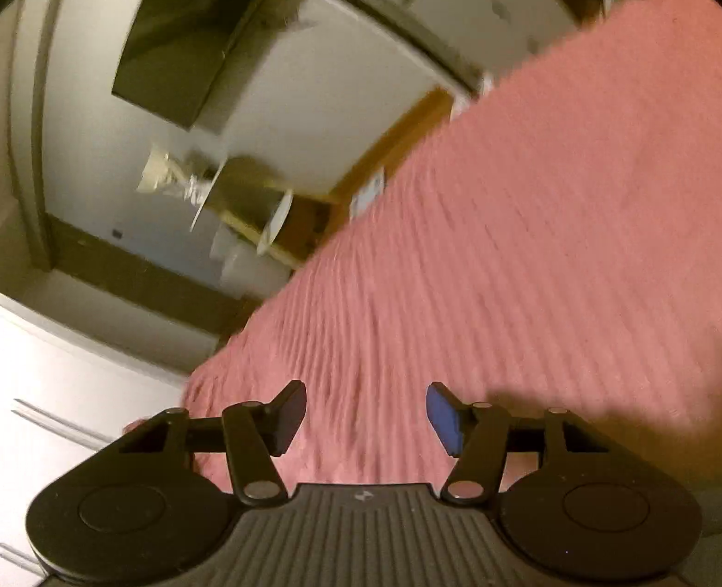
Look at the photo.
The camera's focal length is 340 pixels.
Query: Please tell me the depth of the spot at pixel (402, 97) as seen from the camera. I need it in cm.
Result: 141.4 cm
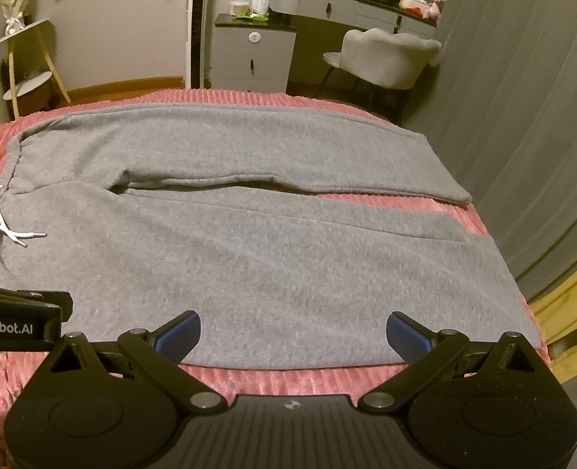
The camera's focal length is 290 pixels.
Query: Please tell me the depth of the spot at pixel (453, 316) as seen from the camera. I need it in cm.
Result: 33.5 cm
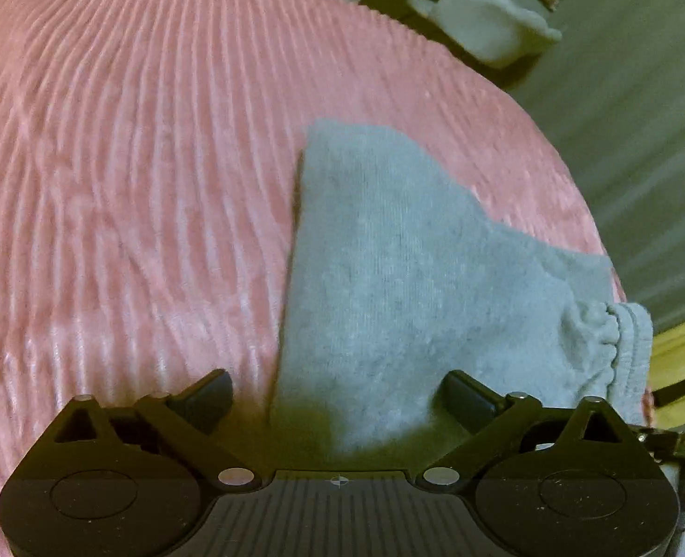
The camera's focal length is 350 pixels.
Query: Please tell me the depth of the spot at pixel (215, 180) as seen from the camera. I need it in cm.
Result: 16.3 cm
